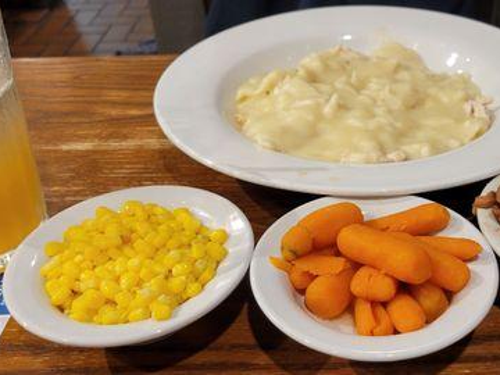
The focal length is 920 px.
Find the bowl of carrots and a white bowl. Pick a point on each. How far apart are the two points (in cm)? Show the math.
Bowl of carrots: at (375, 277), depth ≈ 46.1 cm
White bowl: at (124, 334), depth ≈ 44.0 cm
Offset across the image ≈ 12.4 cm
Depth offset = 46.1 - 44.0 = 2.1 cm
Total distance = √(offset across the image² + depth offset²) = √(12.4² + 2.1²) = 12.6 cm
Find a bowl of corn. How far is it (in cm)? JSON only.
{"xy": [129, 267], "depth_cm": 47.7}
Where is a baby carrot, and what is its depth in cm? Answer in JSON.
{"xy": [385, 253], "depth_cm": 46.2}
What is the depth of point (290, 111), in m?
0.63
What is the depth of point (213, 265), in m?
0.48
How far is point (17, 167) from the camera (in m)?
0.52
